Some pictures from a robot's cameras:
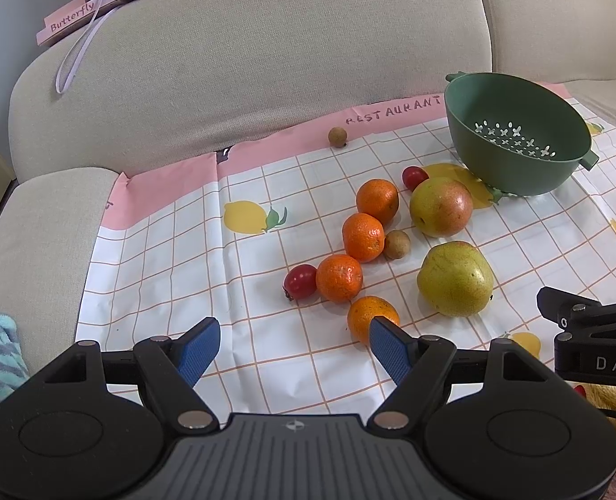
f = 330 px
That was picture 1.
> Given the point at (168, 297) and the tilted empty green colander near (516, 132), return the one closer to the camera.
The point at (168, 297) is the nearer one.
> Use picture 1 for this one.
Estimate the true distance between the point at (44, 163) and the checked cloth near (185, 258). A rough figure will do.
Close to 0.41 m.
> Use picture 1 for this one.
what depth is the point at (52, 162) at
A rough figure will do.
It's roughly 0.48 m from the lens.
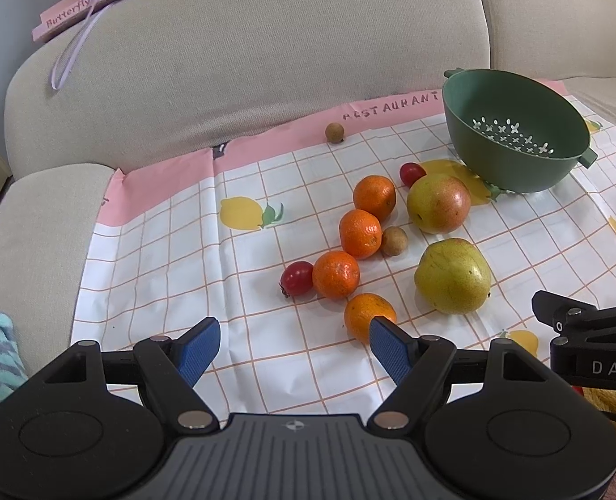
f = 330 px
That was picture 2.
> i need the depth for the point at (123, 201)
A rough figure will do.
0.49 m, roughly.
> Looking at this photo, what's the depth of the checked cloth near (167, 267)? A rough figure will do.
Looks like 0.37 m.
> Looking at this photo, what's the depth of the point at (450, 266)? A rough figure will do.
Roughly 0.25 m.
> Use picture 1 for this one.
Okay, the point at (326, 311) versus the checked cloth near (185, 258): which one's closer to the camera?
The point at (326, 311), by the look of it.
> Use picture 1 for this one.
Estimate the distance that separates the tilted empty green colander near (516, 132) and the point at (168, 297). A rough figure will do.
Looks like 0.51 m.
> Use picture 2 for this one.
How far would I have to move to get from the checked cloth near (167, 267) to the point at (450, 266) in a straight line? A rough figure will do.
~0.30 m
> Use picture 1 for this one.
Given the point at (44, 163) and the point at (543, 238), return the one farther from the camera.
The point at (44, 163), it's more distant.
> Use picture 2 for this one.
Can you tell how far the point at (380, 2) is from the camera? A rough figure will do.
Close to 0.43 m.
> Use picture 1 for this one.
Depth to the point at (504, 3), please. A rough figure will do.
0.43 m or so.
